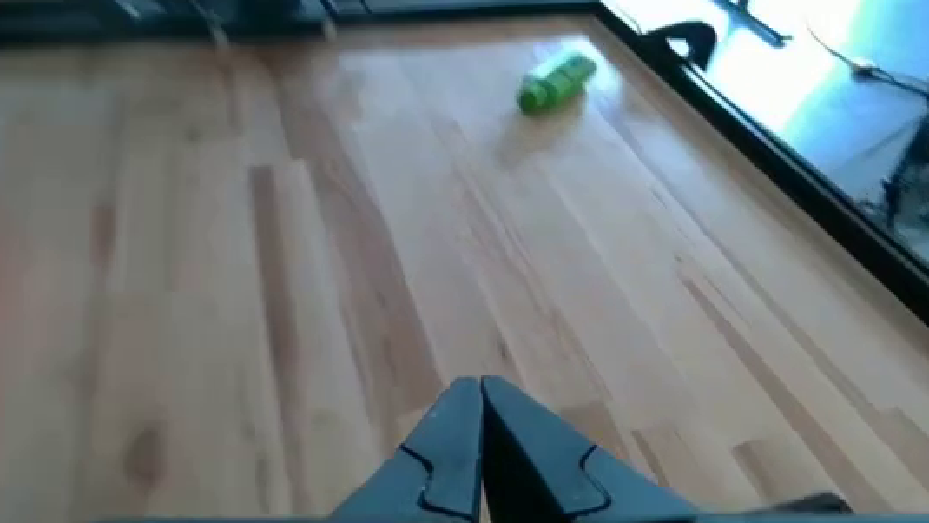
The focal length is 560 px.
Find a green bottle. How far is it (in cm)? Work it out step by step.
Position in the image: (558, 75)
Opposite edges: (543, 63), (565, 99)
Size in pixels = √((565 - 543)² + (99 - 63)²) = 42 px
Actual size ≈ 3.9 cm
Distance = focal length · actual size / size in pixels = 560 · 3.9 / 42 = 52.0 cm
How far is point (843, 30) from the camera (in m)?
2.826
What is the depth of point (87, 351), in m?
0.306
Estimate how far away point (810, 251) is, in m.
0.403
